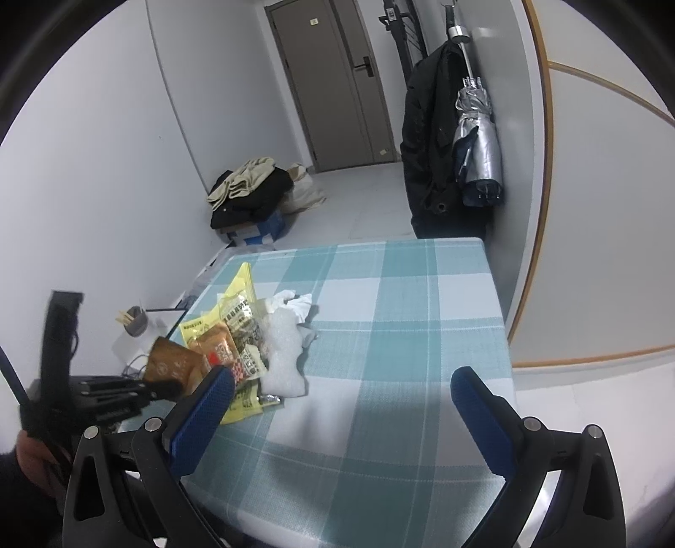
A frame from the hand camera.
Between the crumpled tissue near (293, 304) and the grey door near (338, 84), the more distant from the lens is the grey door.
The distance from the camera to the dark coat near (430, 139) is 38.4 cm.
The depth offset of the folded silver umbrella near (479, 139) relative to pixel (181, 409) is 23.8 cm.
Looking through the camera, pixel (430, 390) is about 20.0 cm away.
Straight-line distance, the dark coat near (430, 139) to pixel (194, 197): 125.5 cm.
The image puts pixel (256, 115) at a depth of 157.9 cm.
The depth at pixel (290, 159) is 213.4 cm.
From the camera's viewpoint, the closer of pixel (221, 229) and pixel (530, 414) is pixel (530, 414).
